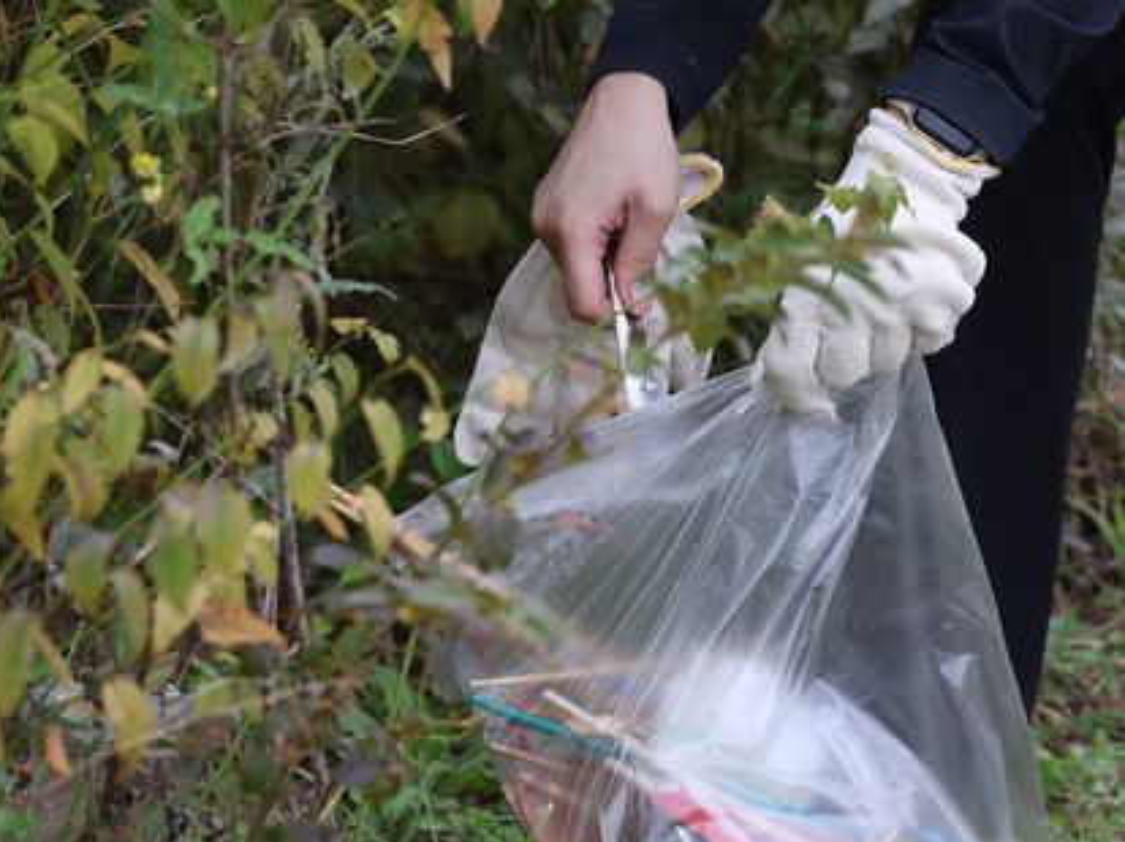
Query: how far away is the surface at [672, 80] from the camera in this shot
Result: 1.99 m
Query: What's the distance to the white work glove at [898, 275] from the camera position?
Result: 1.88 m
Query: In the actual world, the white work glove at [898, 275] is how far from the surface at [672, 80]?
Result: 0.20 m
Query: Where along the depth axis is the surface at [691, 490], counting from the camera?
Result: 1.95 m
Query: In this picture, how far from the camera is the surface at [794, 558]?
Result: 1.96 m
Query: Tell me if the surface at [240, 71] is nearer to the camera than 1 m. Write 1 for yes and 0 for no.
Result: 0
